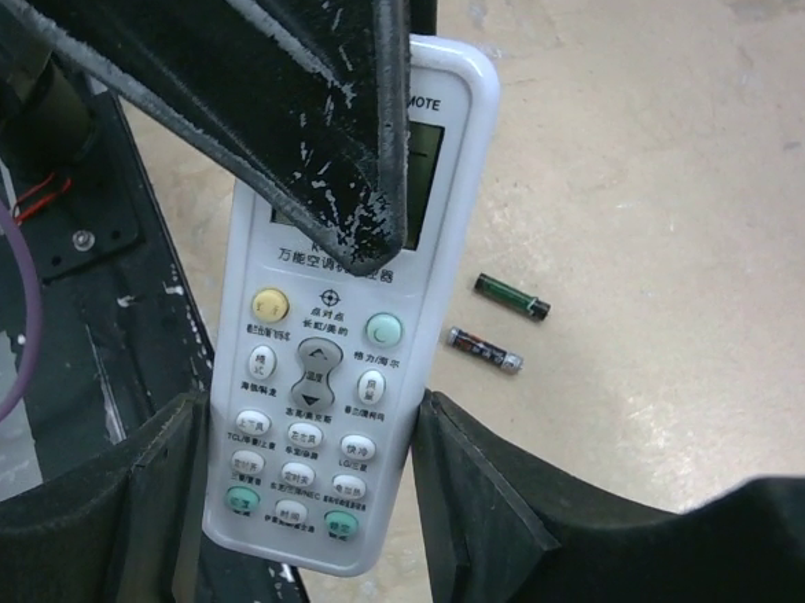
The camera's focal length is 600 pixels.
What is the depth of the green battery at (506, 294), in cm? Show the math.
Actual size ≈ 4.3 cm
Opposite edges: (476, 280), (547, 314)
Size in pixels = √((547 - 476)² + (314 - 280)²) = 79 px
Depth = focal length · actual size / size in pixels = 600 · 4.3 / 79 = 32.7 cm
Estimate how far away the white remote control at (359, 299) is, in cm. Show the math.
Actual size ≈ 4.7 cm
Opposite edges: (226, 265), (442, 321)
Size in pixels = √((442 - 226)² + (321 - 265)²) = 223 px
Depth = focal length · actual size / size in pixels = 600 · 4.7 / 223 = 12.6 cm
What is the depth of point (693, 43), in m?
0.393
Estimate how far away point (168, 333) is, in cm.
35.6
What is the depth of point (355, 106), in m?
0.097
